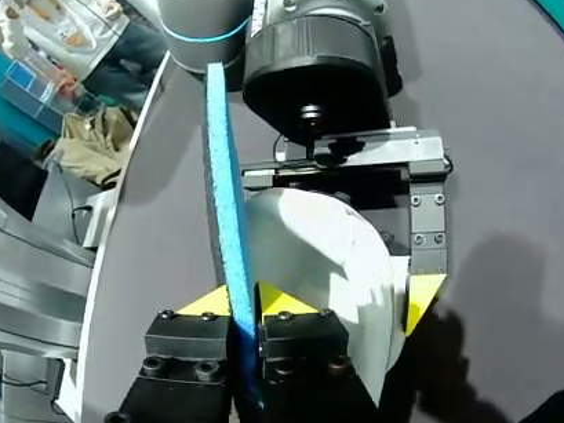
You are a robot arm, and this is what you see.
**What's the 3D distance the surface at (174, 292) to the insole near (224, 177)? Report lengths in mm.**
222 millimetres.

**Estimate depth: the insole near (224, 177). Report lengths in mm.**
92 millimetres.

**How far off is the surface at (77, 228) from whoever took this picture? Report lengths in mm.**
887 millimetres.

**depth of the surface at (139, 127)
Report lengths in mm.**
461 millimetres.

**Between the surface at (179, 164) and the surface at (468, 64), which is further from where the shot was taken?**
The surface at (179, 164).

